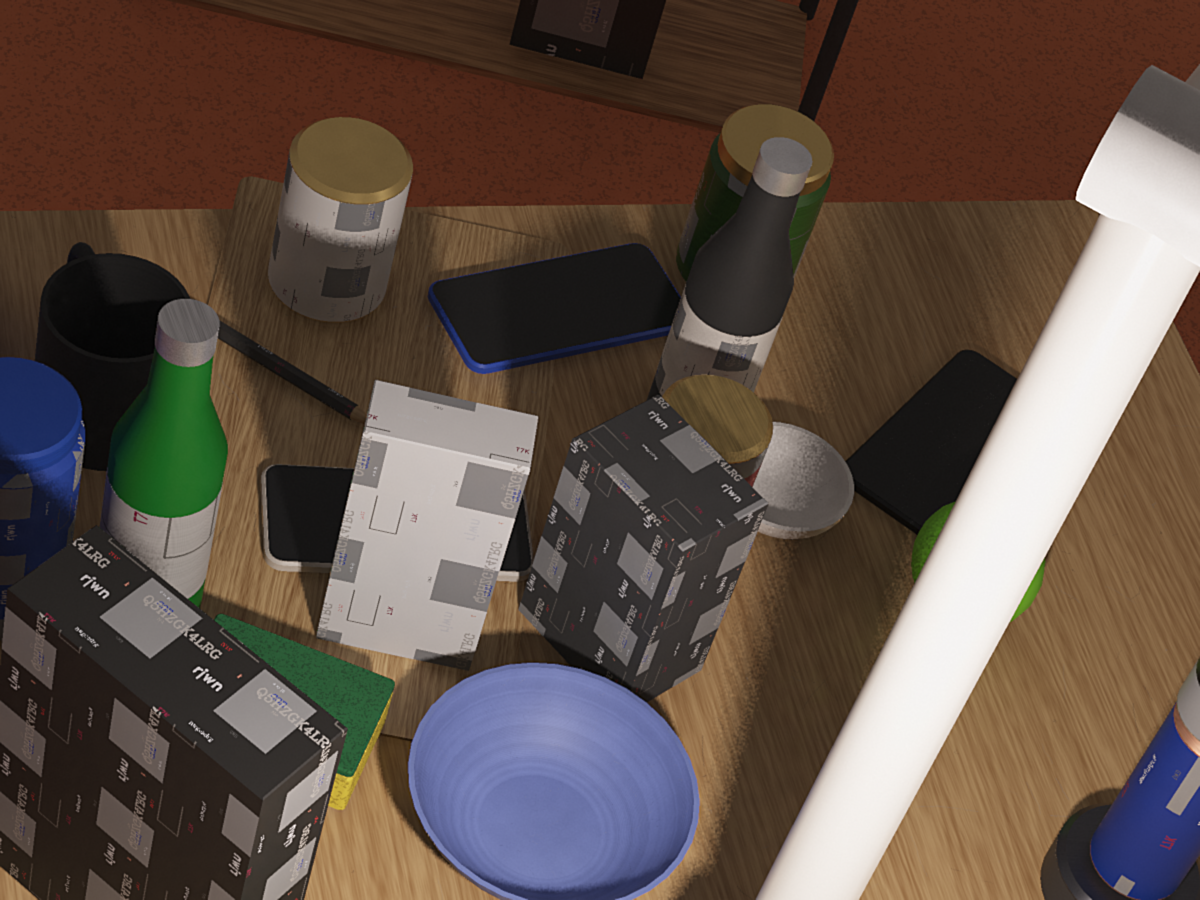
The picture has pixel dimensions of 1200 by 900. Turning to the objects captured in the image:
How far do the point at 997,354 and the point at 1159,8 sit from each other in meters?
1.804

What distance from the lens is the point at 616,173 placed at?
10.011ft

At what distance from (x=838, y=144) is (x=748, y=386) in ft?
5.152

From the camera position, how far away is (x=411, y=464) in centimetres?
141.6

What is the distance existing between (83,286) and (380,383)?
0.241 metres

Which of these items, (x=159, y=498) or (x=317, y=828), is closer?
(x=317, y=828)

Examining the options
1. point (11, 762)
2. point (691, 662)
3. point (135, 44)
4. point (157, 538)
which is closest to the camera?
point (11, 762)

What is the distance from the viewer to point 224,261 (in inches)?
67.18

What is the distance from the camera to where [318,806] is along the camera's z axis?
1.262 metres

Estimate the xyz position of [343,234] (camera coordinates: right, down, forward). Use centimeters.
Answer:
(-15.2, -12.8, 163.0)

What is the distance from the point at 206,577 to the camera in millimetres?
1541

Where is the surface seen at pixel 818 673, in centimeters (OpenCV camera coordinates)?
(12.7, 13.0, 159.4)

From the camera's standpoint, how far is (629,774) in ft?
4.898

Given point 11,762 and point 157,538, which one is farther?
point 157,538

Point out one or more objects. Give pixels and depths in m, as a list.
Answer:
- phone (556, 307): 1.731 m
- bottle (740, 279): 1.573 m

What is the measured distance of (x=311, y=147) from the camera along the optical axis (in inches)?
64.14

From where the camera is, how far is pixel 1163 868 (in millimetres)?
1463

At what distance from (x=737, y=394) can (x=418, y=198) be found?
4.742 feet
